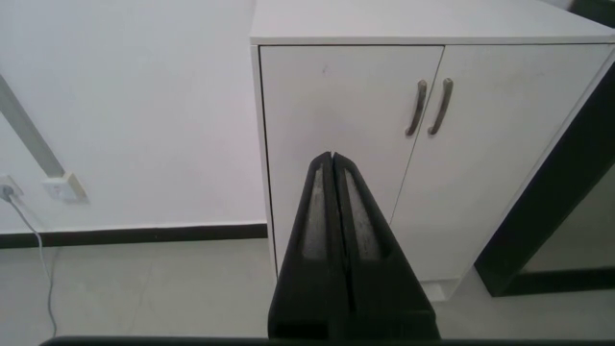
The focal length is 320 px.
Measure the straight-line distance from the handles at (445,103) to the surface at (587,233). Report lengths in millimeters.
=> Estimated: 622 millimetres.
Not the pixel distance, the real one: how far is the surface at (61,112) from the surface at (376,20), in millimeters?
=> I get 675 millimetres.
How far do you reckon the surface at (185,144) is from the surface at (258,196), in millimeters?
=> Roughly 238 millimetres in a straight line.
